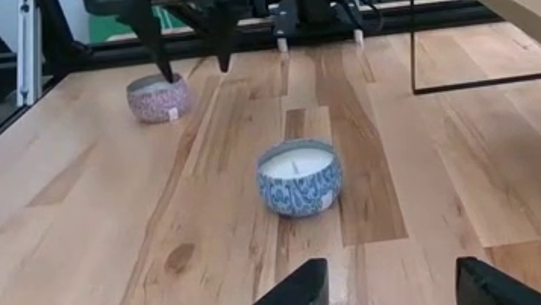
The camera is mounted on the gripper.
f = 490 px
Query: Given the surface at column 417, row 122 and the surface at column 73, row 301, return the one closer to the camera.
Result: The surface at column 73, row 301.
Query: Depth of the surface at column 287, row 243 from the viewer?
Result: 33.4cm.
Query: i need the depth for the surface at column 312, row 26
Result: 71.6cm.
Query: i need the depth for the surface at column 149, row 69
Result: 73.0cm.
Query: quick q: the surface at column 255, row 295 under 60cm from the cam? (yes/no)
Result: Yes.
Query: please estimate depth for the surface at column 96, row 270
Result: 35.0cm.
